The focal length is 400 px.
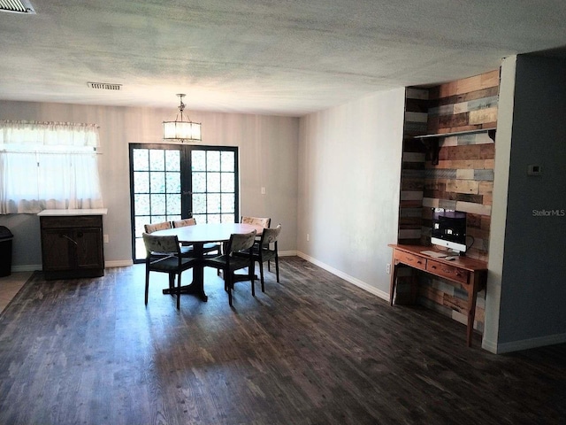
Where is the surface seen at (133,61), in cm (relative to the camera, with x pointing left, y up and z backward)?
(129, 129, -343)

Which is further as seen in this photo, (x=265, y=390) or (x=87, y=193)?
(x=87, y=193)

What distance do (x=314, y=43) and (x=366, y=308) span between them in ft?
9.35

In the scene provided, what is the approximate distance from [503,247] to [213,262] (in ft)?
9.63

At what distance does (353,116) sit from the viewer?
5.34 m

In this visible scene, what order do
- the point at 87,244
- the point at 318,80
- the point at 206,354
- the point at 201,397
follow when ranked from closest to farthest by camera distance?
the point at 201,397, the point at 206,354, the point at 318,80, the point at 87,244

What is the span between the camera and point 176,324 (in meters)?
3.93

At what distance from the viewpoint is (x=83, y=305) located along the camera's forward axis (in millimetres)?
4453

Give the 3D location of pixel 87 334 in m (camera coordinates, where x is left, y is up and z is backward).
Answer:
(1.80, -1.12, -3.67)

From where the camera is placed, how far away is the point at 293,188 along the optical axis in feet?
23.2

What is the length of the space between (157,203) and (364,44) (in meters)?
4.42

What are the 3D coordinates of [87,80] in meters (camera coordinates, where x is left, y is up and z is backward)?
(2.04, 1.38, -4.16)

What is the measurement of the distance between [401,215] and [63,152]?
4736 millimetres

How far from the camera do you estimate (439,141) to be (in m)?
4.32

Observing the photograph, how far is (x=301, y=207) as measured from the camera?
702 cm

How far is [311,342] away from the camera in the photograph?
357cm

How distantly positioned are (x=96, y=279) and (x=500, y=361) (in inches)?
192

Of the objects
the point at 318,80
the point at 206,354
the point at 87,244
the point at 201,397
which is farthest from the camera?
the point at 87,244

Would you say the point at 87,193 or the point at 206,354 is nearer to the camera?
the point at 206,354

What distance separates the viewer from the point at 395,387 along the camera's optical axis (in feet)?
9.27

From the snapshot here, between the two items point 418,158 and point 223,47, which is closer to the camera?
point 223,47

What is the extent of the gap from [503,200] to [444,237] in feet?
2.43

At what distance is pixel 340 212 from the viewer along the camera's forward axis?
5699 mm
